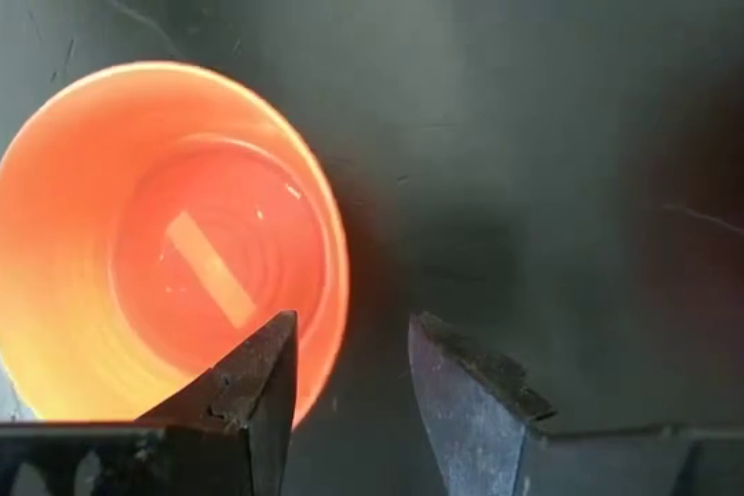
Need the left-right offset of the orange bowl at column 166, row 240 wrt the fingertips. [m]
0.064 m to the left
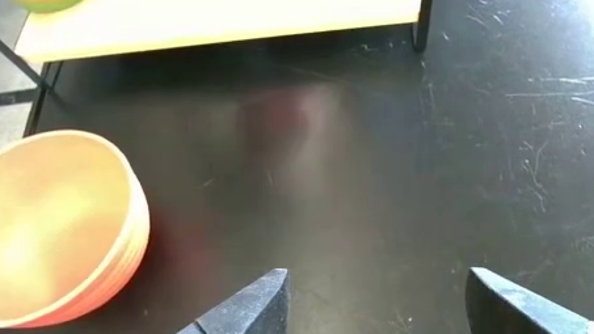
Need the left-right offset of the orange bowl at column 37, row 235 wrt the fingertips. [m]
0.266 m to the left
